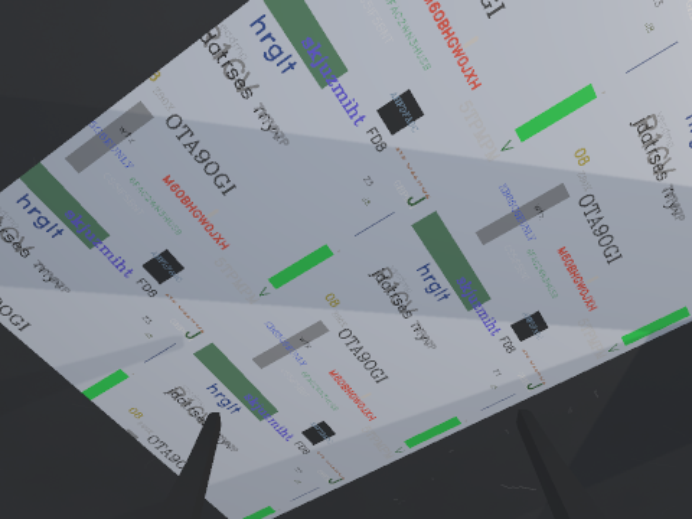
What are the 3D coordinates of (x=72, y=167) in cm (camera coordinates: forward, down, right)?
(20.3, -3.4, -10.2)

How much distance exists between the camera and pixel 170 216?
214 mm

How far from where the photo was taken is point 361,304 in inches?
9.30

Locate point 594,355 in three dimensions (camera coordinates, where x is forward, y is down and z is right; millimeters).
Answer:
(254, 44, 114)

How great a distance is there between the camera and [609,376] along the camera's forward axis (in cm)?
26.0

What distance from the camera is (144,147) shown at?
20.1cm

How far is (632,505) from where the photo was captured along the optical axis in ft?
0.998

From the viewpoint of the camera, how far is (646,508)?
0.306m

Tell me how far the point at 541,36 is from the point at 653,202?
3.24 inches

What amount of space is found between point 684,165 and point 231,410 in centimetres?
21.9

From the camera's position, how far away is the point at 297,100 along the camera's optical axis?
195mm

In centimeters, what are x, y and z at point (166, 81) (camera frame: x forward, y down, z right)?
(19.0, -6.2, -6.3)

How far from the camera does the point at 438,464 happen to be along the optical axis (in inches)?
11.19

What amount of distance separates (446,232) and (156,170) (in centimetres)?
11.5

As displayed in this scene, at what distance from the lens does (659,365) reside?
0.847 ft
